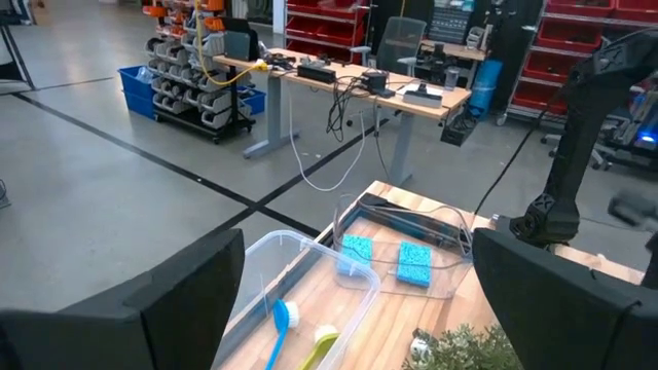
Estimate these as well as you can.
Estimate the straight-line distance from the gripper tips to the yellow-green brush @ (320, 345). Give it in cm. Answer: Estimated at 43.3 centimeters.
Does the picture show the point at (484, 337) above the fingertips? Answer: No.
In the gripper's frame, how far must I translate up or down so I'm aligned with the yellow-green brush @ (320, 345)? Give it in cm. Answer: Go 32.8 centimeters down.
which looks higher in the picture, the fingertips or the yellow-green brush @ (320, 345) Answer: The fingertips are higher in the picture.
